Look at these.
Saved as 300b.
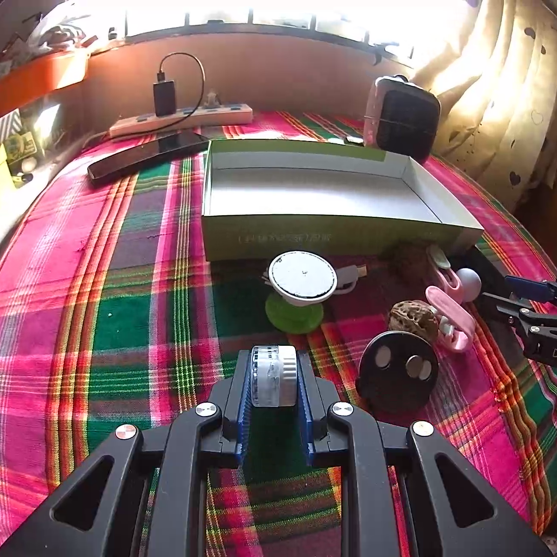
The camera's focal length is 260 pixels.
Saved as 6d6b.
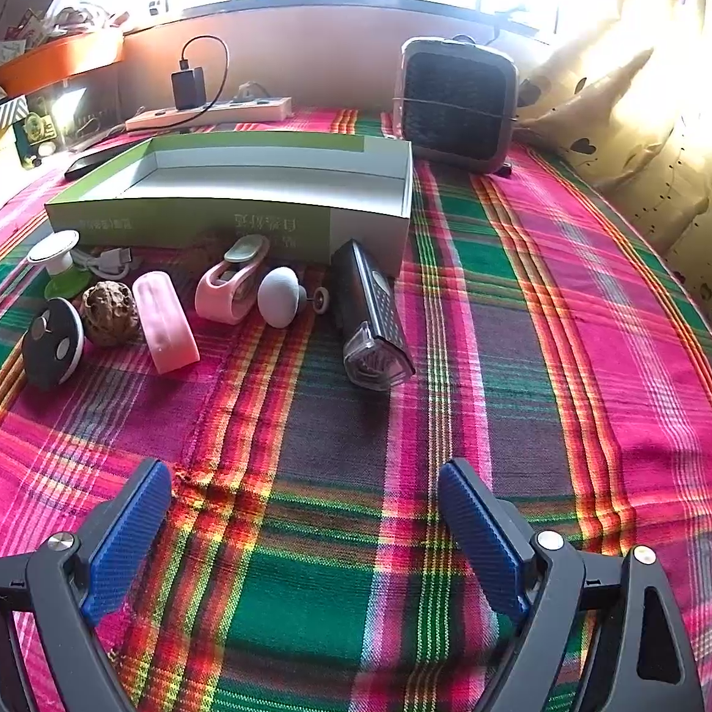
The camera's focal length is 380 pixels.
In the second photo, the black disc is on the left.
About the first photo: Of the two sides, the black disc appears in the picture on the right.
